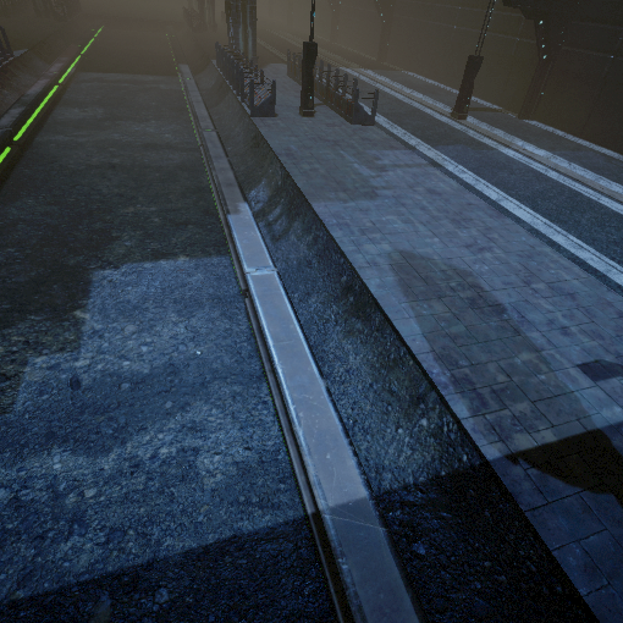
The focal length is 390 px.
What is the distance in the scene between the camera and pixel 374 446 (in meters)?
5.59

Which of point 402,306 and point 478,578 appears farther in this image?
point 402,306

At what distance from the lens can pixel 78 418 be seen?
5.91 metres

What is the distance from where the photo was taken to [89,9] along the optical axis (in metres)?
47.6

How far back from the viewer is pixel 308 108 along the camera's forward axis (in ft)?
54.7

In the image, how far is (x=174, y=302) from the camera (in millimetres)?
8268

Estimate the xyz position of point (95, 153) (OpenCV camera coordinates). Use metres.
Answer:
(-7.68, -5.61, 14.77)

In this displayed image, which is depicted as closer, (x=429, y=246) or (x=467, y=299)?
(x=467, y=299)

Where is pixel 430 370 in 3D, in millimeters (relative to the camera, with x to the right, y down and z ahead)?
(1763, 884, 5625)

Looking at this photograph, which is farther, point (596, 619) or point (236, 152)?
point (236, 152)

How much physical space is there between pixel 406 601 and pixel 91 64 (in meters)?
34.7

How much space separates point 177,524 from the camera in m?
4.77

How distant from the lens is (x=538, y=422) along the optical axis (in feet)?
16.4

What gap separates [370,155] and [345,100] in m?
5.02

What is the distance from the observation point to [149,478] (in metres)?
5.22

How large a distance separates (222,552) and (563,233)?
10258 mm

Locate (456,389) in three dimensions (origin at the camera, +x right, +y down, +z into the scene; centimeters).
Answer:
(205, 111, 537)

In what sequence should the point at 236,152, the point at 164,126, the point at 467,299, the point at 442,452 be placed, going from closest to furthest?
the point at 442,452 < the point at 467,299 < the point at 236,152 < the point at 164,126

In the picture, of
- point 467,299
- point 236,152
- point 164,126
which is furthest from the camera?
point 164,126

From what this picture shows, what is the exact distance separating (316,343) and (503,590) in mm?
4605

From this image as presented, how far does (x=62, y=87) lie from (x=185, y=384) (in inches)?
874

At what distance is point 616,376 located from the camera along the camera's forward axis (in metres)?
5.76

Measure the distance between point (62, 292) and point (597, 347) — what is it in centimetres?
1011
